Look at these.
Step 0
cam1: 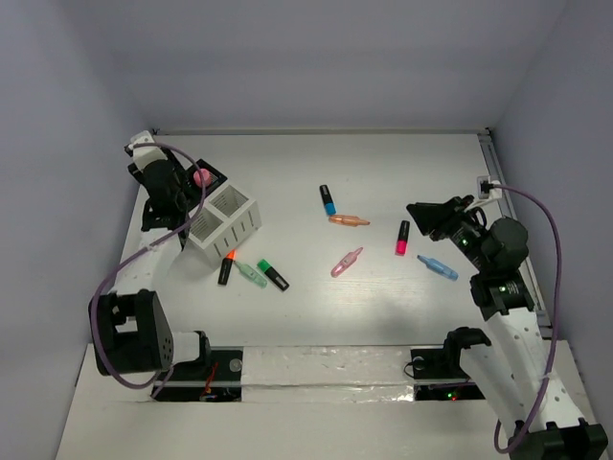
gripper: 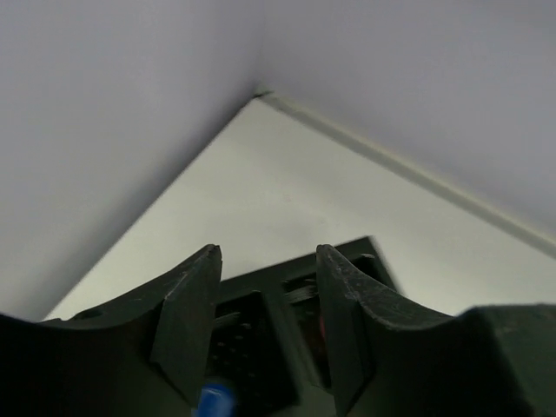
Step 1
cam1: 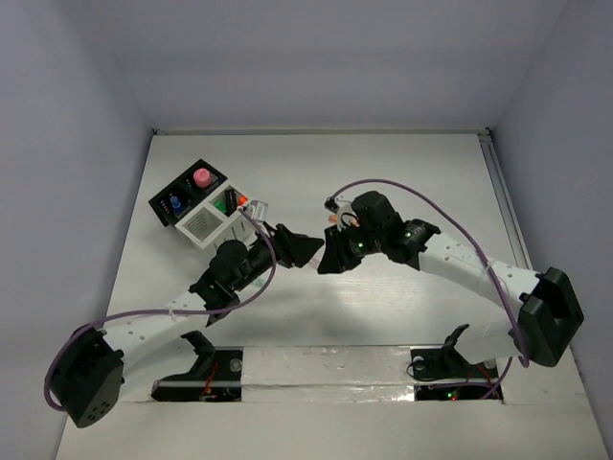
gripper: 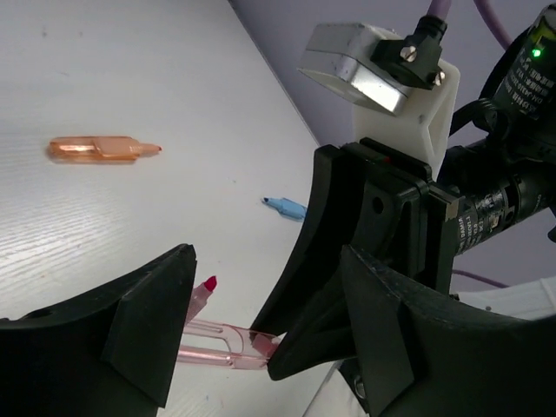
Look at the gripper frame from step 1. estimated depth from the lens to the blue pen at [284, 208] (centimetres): 50.9
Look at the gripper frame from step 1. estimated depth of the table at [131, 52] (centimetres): 44.3
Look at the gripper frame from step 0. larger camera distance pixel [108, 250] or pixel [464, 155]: pixel [464, 155]
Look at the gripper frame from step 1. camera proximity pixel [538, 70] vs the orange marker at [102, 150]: pixel [538, 70]
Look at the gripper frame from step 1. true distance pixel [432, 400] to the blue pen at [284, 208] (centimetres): 44.6
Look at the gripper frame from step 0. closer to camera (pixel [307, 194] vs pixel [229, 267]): pixel [229, 267]
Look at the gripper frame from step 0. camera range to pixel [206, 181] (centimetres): 42.9
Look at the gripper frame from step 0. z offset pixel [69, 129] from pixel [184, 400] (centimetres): 16.7
